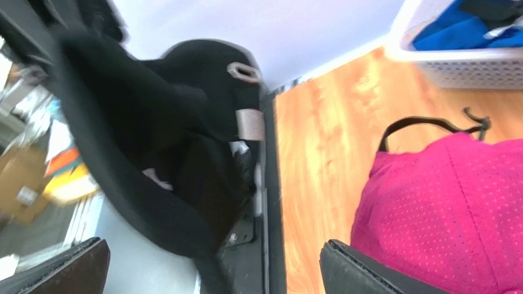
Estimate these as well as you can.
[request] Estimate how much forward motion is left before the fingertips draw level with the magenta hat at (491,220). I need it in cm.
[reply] Along where the gripper points, the separation between its tips and the magenta hat at (491,220) is 4.2 centimeters.
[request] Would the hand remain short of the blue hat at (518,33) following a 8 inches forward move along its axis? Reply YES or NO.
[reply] YES.
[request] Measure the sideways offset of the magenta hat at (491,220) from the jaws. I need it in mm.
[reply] The off-center distance of the magenta hat at (491,220) from the gripper centerline is 157 millimeters right.
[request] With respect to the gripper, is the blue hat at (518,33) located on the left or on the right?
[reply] To line up with the blue hat at (518,33), the gripper must shift right.
